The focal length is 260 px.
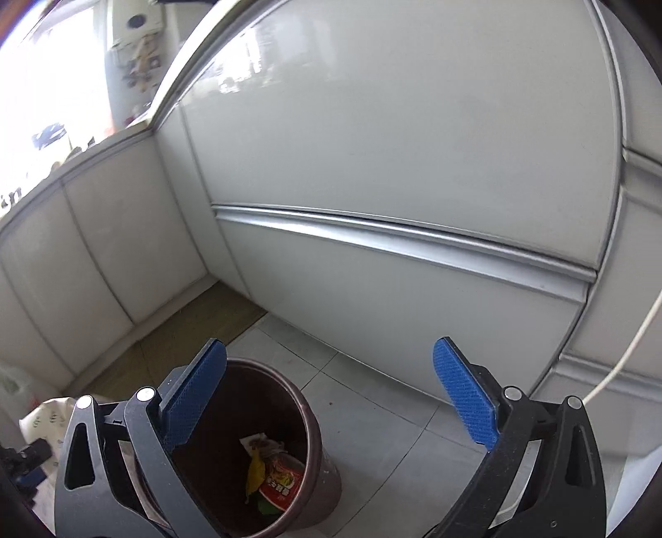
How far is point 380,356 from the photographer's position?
423 millimetres

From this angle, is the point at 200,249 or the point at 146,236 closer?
the point at 146,236

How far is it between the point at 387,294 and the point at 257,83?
0.333 m

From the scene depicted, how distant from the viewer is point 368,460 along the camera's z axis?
39.1 cm

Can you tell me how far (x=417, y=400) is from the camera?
0.474 m

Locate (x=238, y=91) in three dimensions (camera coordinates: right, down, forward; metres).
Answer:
(-0.137, -0.272, 0.291)

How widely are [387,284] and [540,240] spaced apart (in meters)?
0.189

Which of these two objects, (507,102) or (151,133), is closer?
(507,102)

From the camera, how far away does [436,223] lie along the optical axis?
0.222 meters

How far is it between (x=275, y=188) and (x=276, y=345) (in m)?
0.483

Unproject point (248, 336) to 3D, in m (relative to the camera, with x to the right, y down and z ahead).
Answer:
(-0.256, 0.195, 0.755)

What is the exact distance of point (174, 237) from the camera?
2.778 feet

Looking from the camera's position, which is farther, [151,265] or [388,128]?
[151,265]

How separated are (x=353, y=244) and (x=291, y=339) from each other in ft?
1.573

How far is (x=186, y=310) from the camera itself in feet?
3.047

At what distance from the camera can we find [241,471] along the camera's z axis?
35.7cm

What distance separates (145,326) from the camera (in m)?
0.825

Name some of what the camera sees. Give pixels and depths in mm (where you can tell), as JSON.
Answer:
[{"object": "cup", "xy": [41, 418]}, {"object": "red wrapper", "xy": [281, 484], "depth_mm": 308}]
